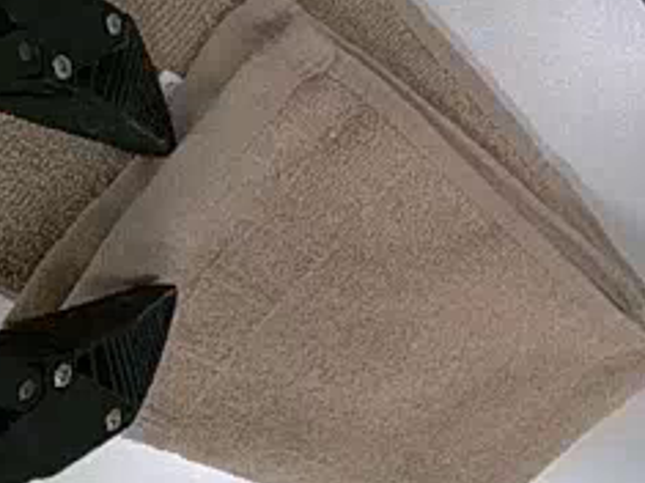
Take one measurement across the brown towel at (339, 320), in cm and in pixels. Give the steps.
Real size ≈ 18.2 cm
Edge pixels: (219, 465), (481, 151)
Apparent size = √((481 − 219)² + (465 − 151)²) = 409 px
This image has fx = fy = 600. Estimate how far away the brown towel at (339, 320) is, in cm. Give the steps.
Distance = focal length × real size / apparent size = 600 × 18.2 / 409 = 26.7 cm
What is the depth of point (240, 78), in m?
0.189
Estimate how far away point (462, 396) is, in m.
0.300
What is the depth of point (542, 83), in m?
0.235
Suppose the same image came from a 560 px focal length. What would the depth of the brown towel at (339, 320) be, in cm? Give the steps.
Distance = focal length × real size / apparent size = 560 × 18.2 / 409 = 24.9 cm
